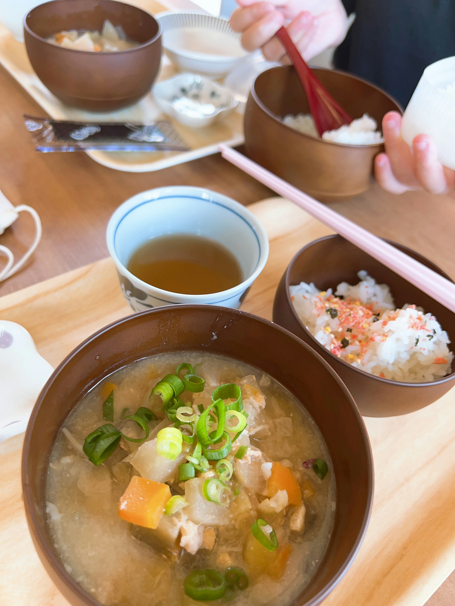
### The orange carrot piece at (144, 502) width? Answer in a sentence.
To grasp the orange carrot piece at (144, 502), the gripper must open about 17 mm.

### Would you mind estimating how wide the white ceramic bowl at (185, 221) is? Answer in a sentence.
Width-wise, the white ceramic bowl at (185, 221) comes in at 88 mm.

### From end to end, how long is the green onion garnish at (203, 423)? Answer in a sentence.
Tip to tip, the green onion garnish at (203, 423) measures about 20 mm.

